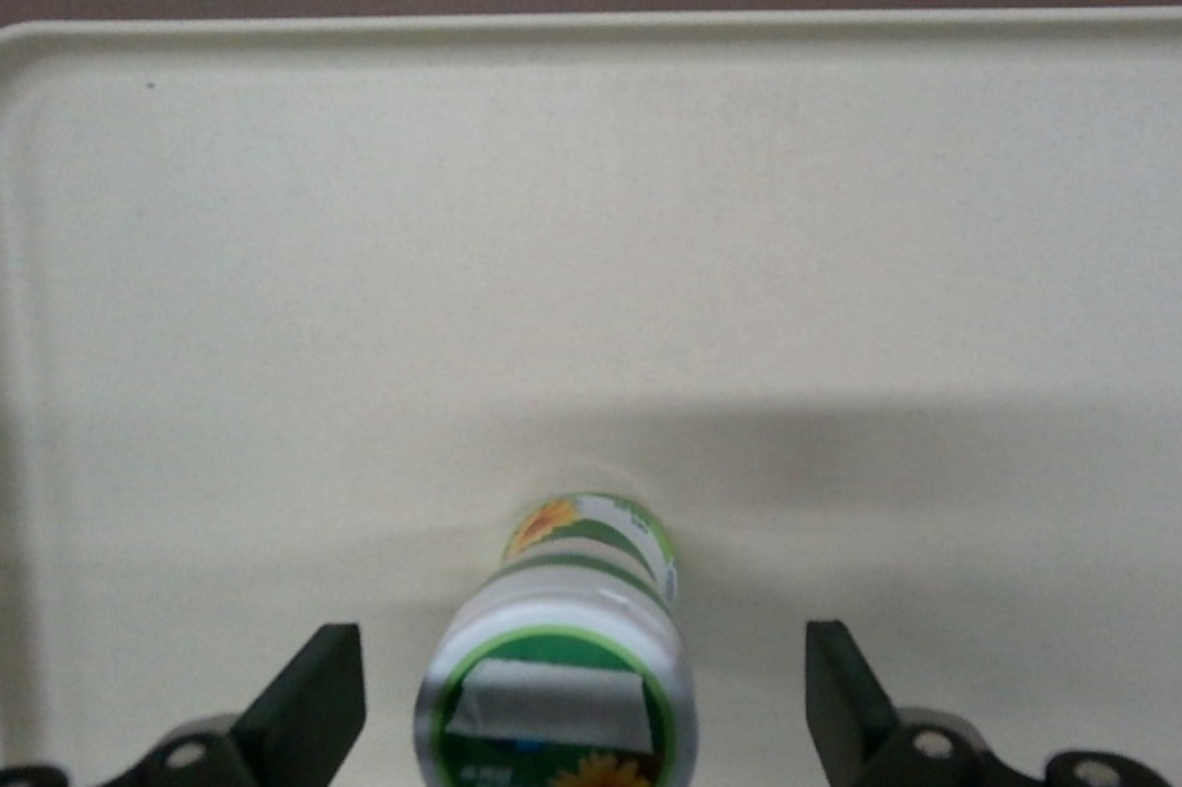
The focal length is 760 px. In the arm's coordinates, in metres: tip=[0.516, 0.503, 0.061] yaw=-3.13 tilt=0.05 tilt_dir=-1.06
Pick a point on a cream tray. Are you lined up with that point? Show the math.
Cream tray: at (627, 251)
Spot straight below the gripper: (588, 628)
Gap right in the image ≈ 0.007 m
Gap up in the image ≈ 0.082 m
Image right, in the arm's axes = (cos(yaw), sin(yaw)) = (cos(-3.13), sin(-3.13)) = (-1.000, -0.012)
Image up, in the arm's axes = (-sin(yaw), cos(yaw)) = (0.012, -1.000)
Move = gap right × image right + gap up × image up = 0.007 × (-1.000, -0.012) + 0.082 × (0.012, -1.000) = (-0.006, -0.082) m
Goal = tip + move = (0.516, 0.503) + (-0.006, -0.082) = (0.510, 0.421) m
Length of the move = √((-0.006)² + (-0.082)²) = 0.082 m
Lined up (within 0.02 m)? 0.082 ≥ 0.02, so no
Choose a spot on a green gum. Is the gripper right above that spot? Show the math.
Green gum: at (558, 723)
Spot straight below the gripper: (588, 628)
Gap right in the image ≈ -0.003 m
Gap up in the image ≈ -0.006 m
Image right, in the arm's axes = (cos(yaw), sin(yaw)) = (cos(-3.13), sin(-3.13)) = (-1.000, -0.012)
Image up, in the arm's axes = (-sin(yaw), cos(yaw)) = (0.012, -1.000)
Move = gap right × image right + gap up × image up = -0.003 × (-1.000, -0.012) + (-0.006) × (0.012, -1.000) = (0.003, 0.006) m
Goal = tip + move = (0.516, 0.503) + (0.003, 0.006) = (0.519, 0.509) m
Length of the move = √(0.003² + 0.006²) = 0.007 m
Lined up (within 0.02 m)? 0.007 < 0.02, so yes
